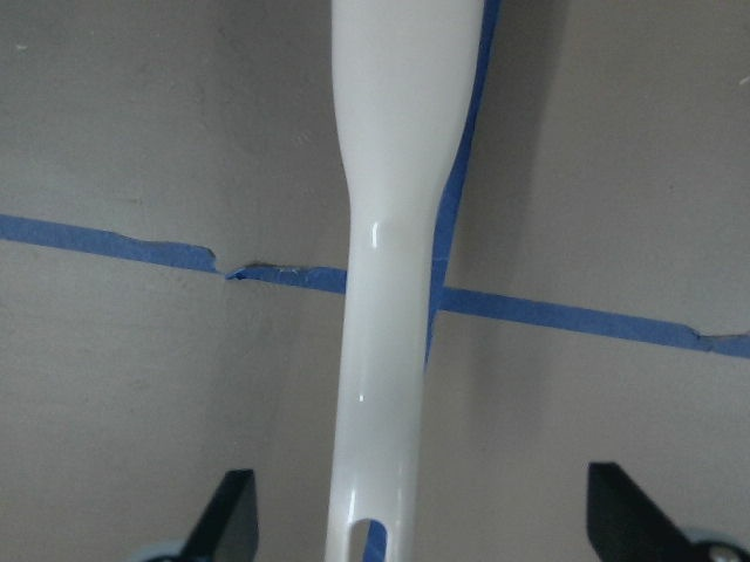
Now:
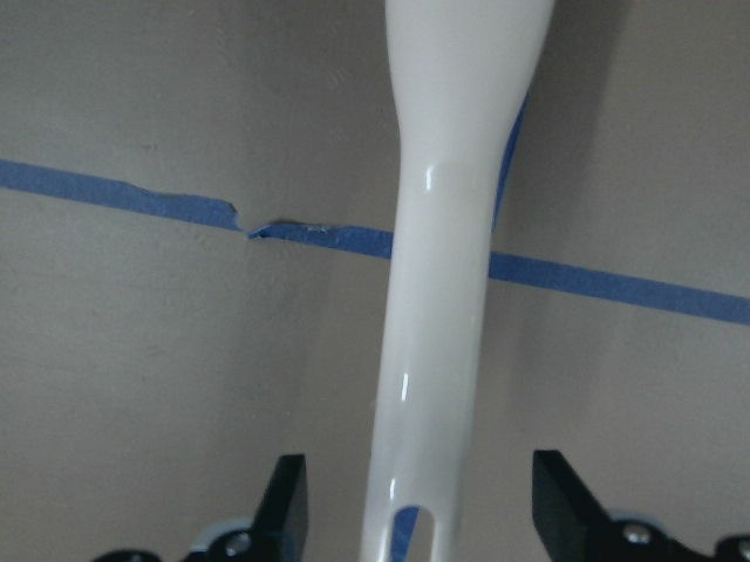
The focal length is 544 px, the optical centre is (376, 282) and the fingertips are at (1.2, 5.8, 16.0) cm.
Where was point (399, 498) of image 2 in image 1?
[355, 513]
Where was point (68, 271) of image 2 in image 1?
[61, 313]
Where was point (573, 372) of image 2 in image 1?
[526, 394]
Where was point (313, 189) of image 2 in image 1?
[283, 234]
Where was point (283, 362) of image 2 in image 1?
[260, 391]
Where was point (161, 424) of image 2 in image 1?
[148, 452]
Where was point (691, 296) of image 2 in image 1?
[628, 323]
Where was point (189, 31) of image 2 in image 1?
[169, 100]
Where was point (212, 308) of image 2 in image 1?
[194, 343]
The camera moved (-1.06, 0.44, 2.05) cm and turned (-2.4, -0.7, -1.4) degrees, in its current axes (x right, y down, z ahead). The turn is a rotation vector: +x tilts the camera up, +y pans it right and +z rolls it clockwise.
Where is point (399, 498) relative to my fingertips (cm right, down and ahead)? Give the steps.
Same point in image 1: (355, 513)
Lens distortion: small
With the camera's turn undone = (355, 513) rotated by (2.4, 0.7, 1.4) degrees = (357, 486)
Shift in x = 357 - 399 = -42 px
Pixels from centre = 357 - 376 = -19 px
Depth = (focal length · move right - pixels from centre · move ahead) / shift = (544 · (-1.06) - (-19) · 2.05) / (-42) = (-576.64 - (-38.95)) / (-42) = -537.69 / (-42) = 12.8 cm
Right of the camera = (x - centre x) · depth / focal length = (399 - 376) · 12.8 / 544 = 0.5 cm
Down from the camera = (y - centre y) · depth / focal length = (498 - 282) · 12.8 / 544 = 5.1 cm
Offset = (right, down, depth) - fingertips = (0.5, 5.1, 12.8) - (1.2, 5.8, 16.0) = (-0.7, -0.7, -3.2) cm
If I closed now, would that point be between the fingertips? maybe
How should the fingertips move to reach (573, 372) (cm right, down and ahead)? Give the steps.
Same point in image 1: (526, 394)
Lens distortion: small
With the camera's turn undone = (526, 394) rotated by (2.4, 0.7, 1.4) degrees = (529, 374)
Shift in x = 529 - 573 = -44 px
Pixels from centre = 529 - 376 = 153 px
Depth = (focal length · move right - pixels from centre · move ahead) / shift = (544 · (-1.06) - 153 · 2.05) / (-44) = (-576.64 - 313.65) / (-44) = -890.29 / (-44) = 20.2 cm
Right of the camera = (x - centre x) · depth / focal length = (573 - 376) · 20.2 / 544 = 7.3 cm
Down from the camera = (y - centre y) · depth / focal length = (372 - 282) · 20.2 / 544 = 3.3 cm
Offset = (right, down, depth) - fingertips = (7.3, 3.3, 20.2) - (1.2, 5.8, 16.0) = (6.1, -2.5, 4.2) cm
If I closed now, would that point be between the fingertips? no
